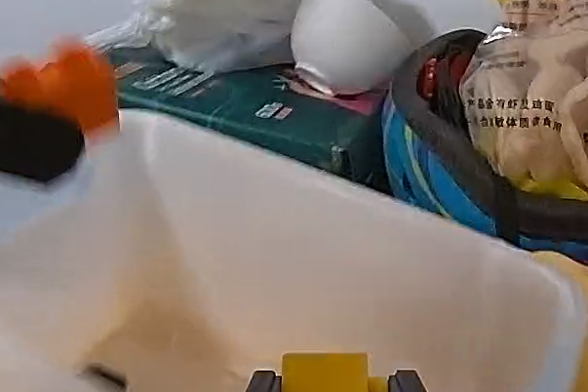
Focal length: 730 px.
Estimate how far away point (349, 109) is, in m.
0.558
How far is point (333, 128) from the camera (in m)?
0.529
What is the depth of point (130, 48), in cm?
60.4
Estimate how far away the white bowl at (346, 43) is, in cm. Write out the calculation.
Actual span ≈ 8.1 cm
Edges: (310, 82), (373, 4)
Span in pixels = √((373 − 310)² + (82 − 4)²) = 100 px
Distance from the camera = focal length × actual span ÷ span in pixels = 730 × 8.1 ÷ 100 = 59.1 cm
